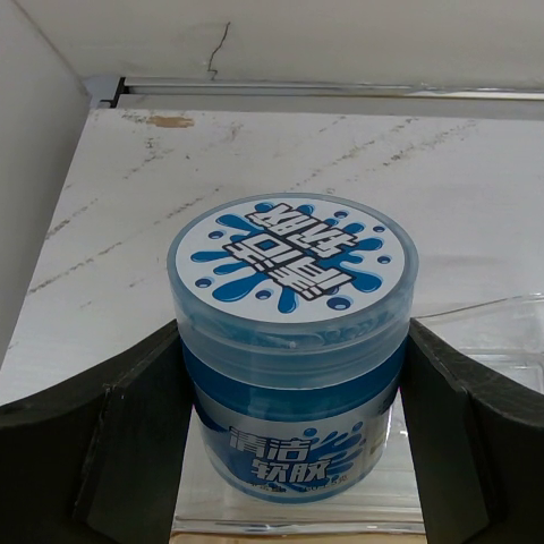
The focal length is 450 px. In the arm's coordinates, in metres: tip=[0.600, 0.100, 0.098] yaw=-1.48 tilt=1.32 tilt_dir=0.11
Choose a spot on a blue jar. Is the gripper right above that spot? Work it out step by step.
Blue jar: at (291, 261)
Spot straight below the gripper: (299, 326)
Error right in the picture ≈ 0.003 m
Error up in the picture ≈ 0.002 m
Picture right, in the arm's axes = (cos(yaw), sin(yaw)) = (cos(-1.48), sin(-1.48)) = (0.091, -0.996)
Picture up, in the arm's axes = (-sin(yaw), cos(yaw)) = (0.996, 0.091)
Move = error right × picture right + error up × picture up = 0.003 × (0.091, -0.996) + 0.002 × (0.996, 0.091) = (0.002, -0.003) m
Target = tip + move = (0.600, 0.100) + (0.002, -0.003) = (0.602, 0.097) m
Length of the move = √(0.002² + (-0.003)²) = 0.004 m
Lined up (within 0.02 m)? 0.004 < 0.02, so yes
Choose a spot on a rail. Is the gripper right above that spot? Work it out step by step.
Rail: at (405, 96)
Spot straight below the gripper: (299, 326)
Error right in the picture ≈ 0.058 m
Error up in the picture ≈ 0.178 m
Picture right, in the arm's axes = (cos(yaw), sin(yaw)) = (cos(-1.48), sin(-1.48)) = (0.091, -0.996)
Picture up, in the arm's axes = (-sin(yaw), cos(yaw)) = (0.996, 0.091)
Move = error right × picture right + error up × picture up = 0.058 × (0.091, -0.996) + 0.178 × (0.996, 0.091) = (0.183, -0.042) m
Target = tip + move = (0.600, 0.100) + (0.183, -0.042) = (0.783, 0.058) m
Length of the move = √(0.183² + (-0.042)²) = 0.188 m
Lined up (within 0.02 m)? 0.188 ≥ 0.02, so no
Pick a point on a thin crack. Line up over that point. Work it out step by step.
Thin crack: at (219, 47)
Spot straight below the gripper: (299, 326)
Error right in the picture ≈ -0.059 m
Error up in the picture ≈ 0.202 m
Picture right, in the arm's axes = (cos(yaw), sin(yaw)) = (cos(-1.48), sin(-1.48)) = (0.091, -0.996)
Picture up, in the arm's axes = (-sin(yaw), cos(yaw)) = (0.996, 0.091)
Move = error right × picture right + error up × picture up = -0.059 × (0.091, -0.996) + 0.202 × (0.996, 0.091) = (0.196, 0.077) m
Target = tip + move = (0.600, 0.100) + (0.196, 0.077) = (0.796, 0.177) m
Length of the move = √(0.196² + 0.077²) = 0.211 m
Lined up before moving (within 0.02 m)? 0.211 ≥ 0.02, so no
